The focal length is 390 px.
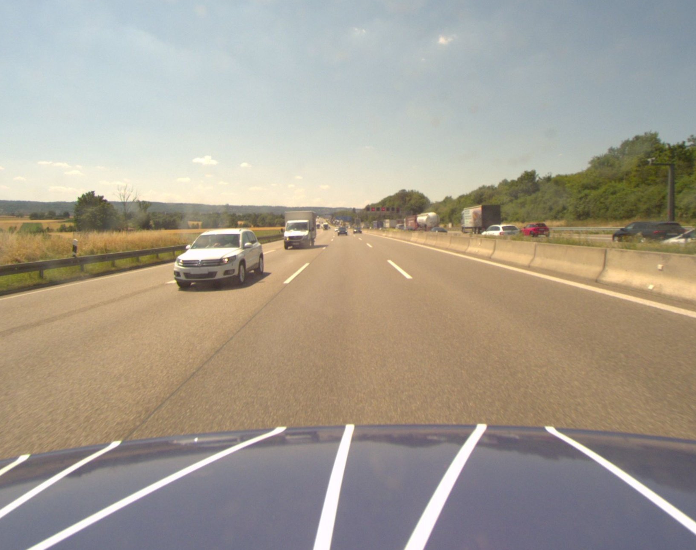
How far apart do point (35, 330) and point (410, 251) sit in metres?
18.7

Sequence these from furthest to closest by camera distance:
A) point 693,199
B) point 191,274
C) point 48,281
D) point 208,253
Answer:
point 693,199 → point 48,281 → point 208,253 → point 191,274

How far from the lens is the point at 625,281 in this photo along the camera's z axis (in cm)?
846

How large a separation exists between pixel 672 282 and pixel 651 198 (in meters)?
50.6

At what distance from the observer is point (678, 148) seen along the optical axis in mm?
47735

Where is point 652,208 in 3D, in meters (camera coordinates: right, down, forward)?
(37.00, -8.17, 46.53)

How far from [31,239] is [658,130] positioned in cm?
9617

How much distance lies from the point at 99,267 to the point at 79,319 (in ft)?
33.9

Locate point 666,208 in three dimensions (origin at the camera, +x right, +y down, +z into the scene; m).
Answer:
(36.65, -7.77, 43.92)

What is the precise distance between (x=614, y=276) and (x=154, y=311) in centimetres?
1023

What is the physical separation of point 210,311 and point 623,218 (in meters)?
58.5

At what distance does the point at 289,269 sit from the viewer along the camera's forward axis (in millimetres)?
15999

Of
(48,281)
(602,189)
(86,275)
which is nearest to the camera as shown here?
(48,281)

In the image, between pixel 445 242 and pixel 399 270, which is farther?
pixel 445 242

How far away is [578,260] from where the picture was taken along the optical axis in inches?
402

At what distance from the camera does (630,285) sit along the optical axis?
8249mm

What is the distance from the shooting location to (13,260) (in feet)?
50.9

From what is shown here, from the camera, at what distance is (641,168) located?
51.4 meters

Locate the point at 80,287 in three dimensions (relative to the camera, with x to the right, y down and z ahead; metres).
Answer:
(-8.79, 0.36, 12.97)

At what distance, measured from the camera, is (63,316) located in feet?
27.7

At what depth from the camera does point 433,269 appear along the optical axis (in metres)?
14.3

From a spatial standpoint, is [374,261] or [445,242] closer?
[374,261]

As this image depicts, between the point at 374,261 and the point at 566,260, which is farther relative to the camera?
the point at 374,261
